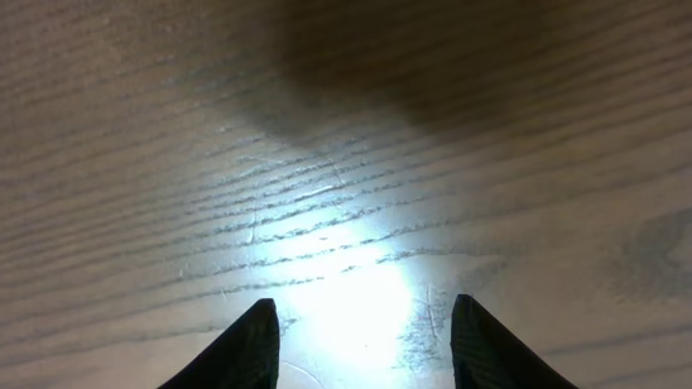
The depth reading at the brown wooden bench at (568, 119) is 136 millimetres.
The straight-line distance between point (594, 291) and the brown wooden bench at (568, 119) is 71 millimetres.
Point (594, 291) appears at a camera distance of 158 millimetres.
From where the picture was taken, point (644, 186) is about 144 millimetres away.
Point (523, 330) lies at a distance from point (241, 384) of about 132 millimetres.
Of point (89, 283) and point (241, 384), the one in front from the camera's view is point (241, 384).
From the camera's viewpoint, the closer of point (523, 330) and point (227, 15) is point (227, 15).
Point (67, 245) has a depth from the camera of 152 millimetres.
